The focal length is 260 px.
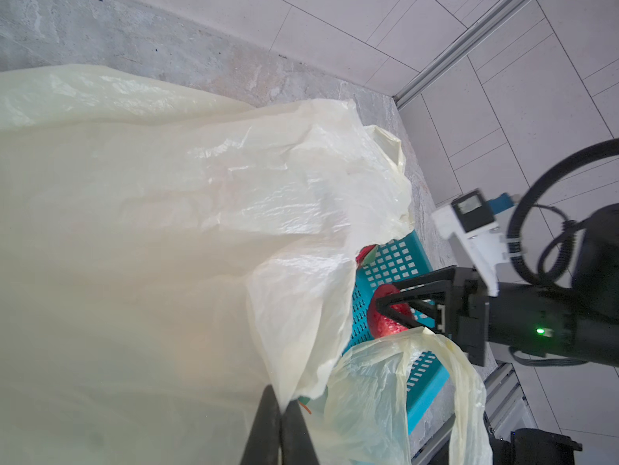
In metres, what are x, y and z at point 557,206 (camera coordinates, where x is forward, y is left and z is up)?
(0.644, -0.534, 0.053)

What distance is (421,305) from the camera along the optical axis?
1.026 feet

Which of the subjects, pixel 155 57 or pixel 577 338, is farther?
pixel 155 57

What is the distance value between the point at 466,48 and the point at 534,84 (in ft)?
0.577

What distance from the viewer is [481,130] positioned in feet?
2.404

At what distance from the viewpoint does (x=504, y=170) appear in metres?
0.709

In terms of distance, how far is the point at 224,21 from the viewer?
446mm

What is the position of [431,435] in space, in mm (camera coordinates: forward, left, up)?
(458, -201, -316)

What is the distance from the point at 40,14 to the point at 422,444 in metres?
0.754

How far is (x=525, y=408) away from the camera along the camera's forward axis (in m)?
0.677

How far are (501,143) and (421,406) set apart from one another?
63.3 centimetres

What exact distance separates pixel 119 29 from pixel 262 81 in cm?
21.9

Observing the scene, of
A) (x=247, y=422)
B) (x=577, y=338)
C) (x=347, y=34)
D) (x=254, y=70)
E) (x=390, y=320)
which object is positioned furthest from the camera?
(x=347, y=34)

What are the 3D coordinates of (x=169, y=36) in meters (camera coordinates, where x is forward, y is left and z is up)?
(0.374, 0.208, 0.271)

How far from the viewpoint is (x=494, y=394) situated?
0.613 m

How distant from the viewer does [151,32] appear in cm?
35.7

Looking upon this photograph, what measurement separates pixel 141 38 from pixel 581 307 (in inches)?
22.19

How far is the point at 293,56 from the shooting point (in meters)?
0.562

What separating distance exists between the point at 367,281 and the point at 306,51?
1.512 ft

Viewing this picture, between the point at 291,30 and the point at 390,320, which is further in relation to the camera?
the point at 291,30

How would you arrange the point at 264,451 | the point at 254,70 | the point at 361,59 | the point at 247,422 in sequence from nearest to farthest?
the point at 264,451, the point at 247,422, the point at 254,70, the point at 361,59

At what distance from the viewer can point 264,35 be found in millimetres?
500

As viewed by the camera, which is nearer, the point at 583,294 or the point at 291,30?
the point at 583,294
